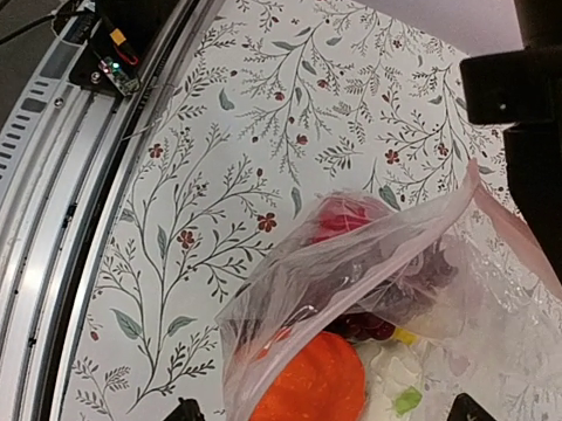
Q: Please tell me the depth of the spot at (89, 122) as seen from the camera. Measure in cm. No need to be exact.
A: It's roughly 37cm from the lens.
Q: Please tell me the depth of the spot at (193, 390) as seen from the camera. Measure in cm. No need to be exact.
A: It's roughly 32cm from the lens.
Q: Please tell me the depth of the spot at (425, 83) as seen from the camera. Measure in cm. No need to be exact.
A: It's roughly 48cm from the lens.
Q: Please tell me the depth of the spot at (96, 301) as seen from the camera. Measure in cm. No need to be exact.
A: It's roughly 32cm from the lens.
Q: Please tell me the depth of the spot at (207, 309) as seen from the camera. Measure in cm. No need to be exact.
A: It's roughly 34cm from the lens.
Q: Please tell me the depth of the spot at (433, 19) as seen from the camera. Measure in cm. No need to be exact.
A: It's roughly 54cm from the lens.
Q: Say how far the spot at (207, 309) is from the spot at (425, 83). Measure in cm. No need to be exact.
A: 39cm or so.
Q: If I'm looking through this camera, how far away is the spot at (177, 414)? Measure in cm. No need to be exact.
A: Approximately 8cm.
